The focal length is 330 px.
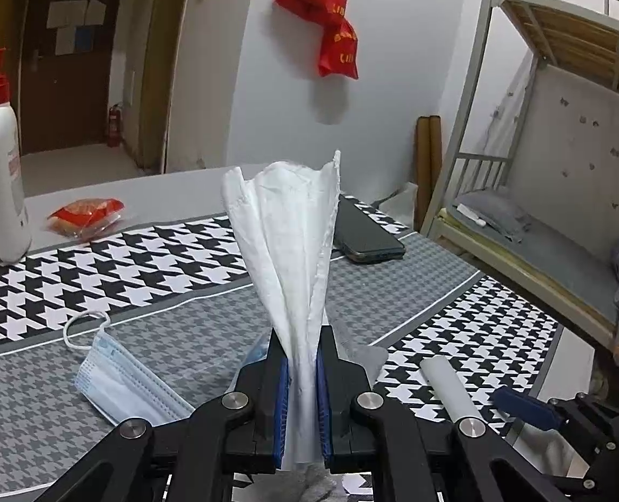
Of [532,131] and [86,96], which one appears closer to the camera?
[532,131]

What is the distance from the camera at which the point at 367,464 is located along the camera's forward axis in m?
0.065

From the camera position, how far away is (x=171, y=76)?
174.0cm

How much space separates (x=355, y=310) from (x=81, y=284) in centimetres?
23.3

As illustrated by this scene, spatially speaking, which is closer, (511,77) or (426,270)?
(426,270)

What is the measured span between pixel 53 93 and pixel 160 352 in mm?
3718

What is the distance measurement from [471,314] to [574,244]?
6.094 ft

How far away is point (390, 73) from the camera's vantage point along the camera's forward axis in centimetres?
166.1

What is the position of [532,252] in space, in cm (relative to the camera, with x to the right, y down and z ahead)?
(95.5, 0.9, 119.8)

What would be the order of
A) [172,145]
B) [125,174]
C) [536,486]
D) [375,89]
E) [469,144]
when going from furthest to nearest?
[125,174]
[469,144]
[172,145]
[375,89]
[536,486]

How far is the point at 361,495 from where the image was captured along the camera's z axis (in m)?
0.138

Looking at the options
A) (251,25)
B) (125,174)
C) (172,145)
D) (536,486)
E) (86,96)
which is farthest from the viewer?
(86,96)

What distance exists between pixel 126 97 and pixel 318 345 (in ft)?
11.553

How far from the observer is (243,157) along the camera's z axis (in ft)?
4.504

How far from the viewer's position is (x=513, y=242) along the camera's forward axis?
49.09 inches

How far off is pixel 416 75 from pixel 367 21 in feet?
1.875

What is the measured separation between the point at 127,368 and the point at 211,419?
0.108 meters

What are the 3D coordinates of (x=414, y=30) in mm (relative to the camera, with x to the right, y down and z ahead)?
(639, -1314, 1598)

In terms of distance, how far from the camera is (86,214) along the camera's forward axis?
27.9 cm

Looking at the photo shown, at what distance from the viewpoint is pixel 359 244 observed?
1.170 ft

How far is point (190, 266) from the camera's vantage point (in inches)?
11.15

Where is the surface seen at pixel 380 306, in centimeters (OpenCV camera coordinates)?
(6.3, 4.9, 28.7)

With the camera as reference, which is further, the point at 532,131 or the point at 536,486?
the point at 532,131
